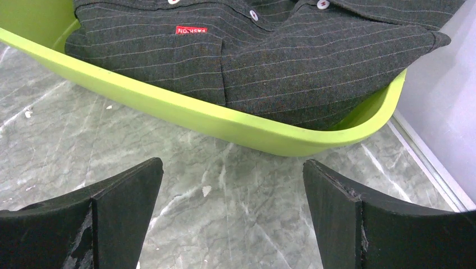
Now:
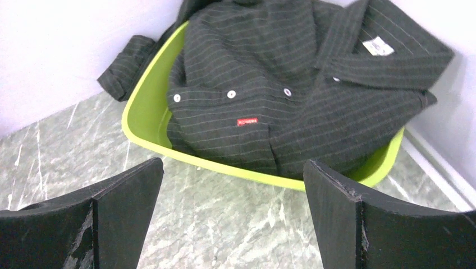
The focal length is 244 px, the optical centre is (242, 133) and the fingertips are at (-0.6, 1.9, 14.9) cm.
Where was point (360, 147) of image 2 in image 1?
[350, 85]
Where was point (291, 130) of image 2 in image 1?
[256, 49]
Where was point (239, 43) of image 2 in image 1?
out of view
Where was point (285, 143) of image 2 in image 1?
[245, 66]
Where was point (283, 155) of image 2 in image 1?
[238, 85]
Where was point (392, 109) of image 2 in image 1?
[398, 40]
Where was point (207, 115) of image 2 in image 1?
[131, 17]
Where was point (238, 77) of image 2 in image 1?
out of view
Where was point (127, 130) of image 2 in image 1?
out of view
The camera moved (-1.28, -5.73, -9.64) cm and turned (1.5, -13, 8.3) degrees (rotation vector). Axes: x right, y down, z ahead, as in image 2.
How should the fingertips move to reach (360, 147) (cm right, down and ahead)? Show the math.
Match in image 1: (350, 85)
Lens distortion: small
Without the rotation = (350, 85) rotated by (-1.5, 13, -8.3) degrees = (415, 64)
Parallax in y = 64 - 147 = -83 px
Pixels from centre = 64 - 133 = -69 px
Depth = (focal length * move down - pixels from centre * move ahead) / parallax = (244 * (-5.73) - (-69) * (-9.64)) / (-83) = (-1398.12 - 665.16) / (-83) = -2063.28 / (-83) = 24.9 cm
Right of the camera = (x - centre x) * depth / focal length = (360 - 242) * 24.9 / 244 = 12.0 cm
Down from the camera = (y - centre y) * depth / focal length = (147 - 133) * 24.9 / 244 = 1.4 cm
Offset = (right, down, depth) - fingertips = (12.0, 1.4, 24.9) - (-0.6, 1.9, 14.9) = (12.6, -0.5, 10.0) cm
Between the fingers? no
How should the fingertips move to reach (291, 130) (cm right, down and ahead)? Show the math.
Match in image 1: (256, 49)
Lens distortion: small
Without the rotation = (256, 49) rotated by (-1.5, 13, -8.3) degrees = (300, 48)
Parallax in y = 48 - 130 = -82 px
Pixels from centre = 48 - 133 = -85 px
Depth = (focal length * move down - pixels from centre * move ahead) / parallax = (244 * (-5.73) - (-85) * (-9.64)) / (-82) = (-1398.12 - 819.4) / (-82) = -2217.52 / (-82) = 27.0 cm
Right of the camera = (x - centre x) * depth / focal length = (291 - 242) * 27.0 / 244 = 5.4 cm
Down from the camera = (y - centre y) * depth / focal length = (130 - 133) * 27.0 / 244 = -0.3 cm
Offset = (right, down, depth) - fingertips = (5.4, -0.3, 27.0) - (-0.6, 1.9, 14.9) = (6.0, -2.2, 12.1) cm
Between the fingers? no
